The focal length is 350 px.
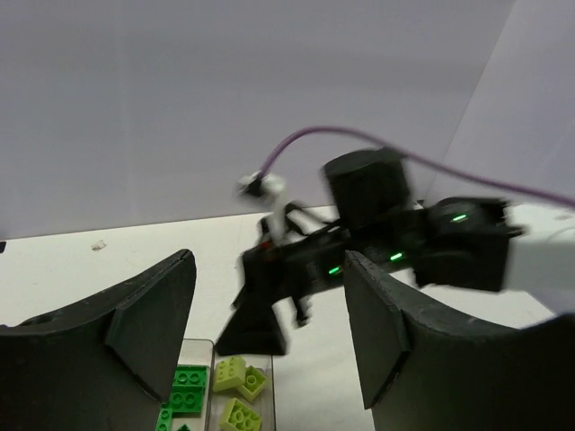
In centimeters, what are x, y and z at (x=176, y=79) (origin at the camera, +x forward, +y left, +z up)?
(60.0, 17.8, 23.9)

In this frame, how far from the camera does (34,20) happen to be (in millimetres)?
483

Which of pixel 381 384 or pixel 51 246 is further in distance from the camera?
pixel 51 246

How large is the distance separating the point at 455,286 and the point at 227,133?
52.7cm

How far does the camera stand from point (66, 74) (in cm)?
53.4

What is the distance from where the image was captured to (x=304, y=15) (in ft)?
2.035

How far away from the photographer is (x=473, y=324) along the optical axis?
71mm

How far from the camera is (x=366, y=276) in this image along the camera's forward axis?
4.37 inches

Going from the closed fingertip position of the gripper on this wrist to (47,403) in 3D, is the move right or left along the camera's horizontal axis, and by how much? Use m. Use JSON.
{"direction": "left", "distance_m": 0.035}

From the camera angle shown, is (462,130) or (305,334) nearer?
(305,334)

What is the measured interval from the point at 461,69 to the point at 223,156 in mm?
602

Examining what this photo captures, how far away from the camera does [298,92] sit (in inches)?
27.67

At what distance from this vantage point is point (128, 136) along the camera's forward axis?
0.623 meters

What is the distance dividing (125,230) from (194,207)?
14.7 centimetres

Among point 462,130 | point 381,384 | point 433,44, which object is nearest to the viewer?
point 381,384

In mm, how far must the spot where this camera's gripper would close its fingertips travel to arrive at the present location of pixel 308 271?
183

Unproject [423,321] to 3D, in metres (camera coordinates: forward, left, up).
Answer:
(0.074, -0.030, -0.022)

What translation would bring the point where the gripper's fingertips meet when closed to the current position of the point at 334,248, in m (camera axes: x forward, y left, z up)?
(0.173, -0.055, -0.010)

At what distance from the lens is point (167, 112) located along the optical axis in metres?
0.627

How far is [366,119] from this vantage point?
80.8 cm

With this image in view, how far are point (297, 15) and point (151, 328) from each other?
65.0cm

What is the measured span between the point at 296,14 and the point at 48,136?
1.541ft

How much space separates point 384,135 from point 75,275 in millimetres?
724

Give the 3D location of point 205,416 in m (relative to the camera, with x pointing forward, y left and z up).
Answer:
(0.450, 0.097, -0.254)

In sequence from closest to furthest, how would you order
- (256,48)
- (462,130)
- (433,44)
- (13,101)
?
1. (13,101)
2. (256,48)
3. (433,44)
4. (462,130)

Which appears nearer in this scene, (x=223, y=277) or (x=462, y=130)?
(x=223, y=277)

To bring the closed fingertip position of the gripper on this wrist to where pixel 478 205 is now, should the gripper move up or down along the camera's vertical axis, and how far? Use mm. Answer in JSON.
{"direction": "up", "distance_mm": 29}
